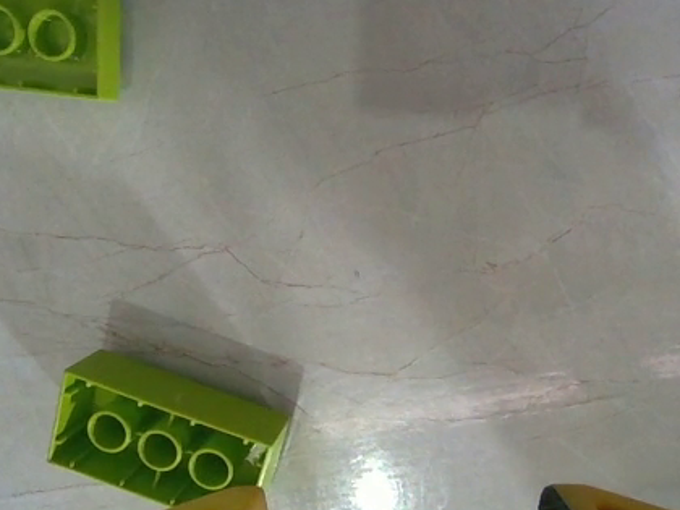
**How wide is the lime-green lego at (140, 428), for grasping purposes?**
0.036 m

**Before I go further, how long is the lime-green lego at (140, 428)?**
0.065 m

**Report the depth value at the lime-green lego at (140, 428).**
0.187 m

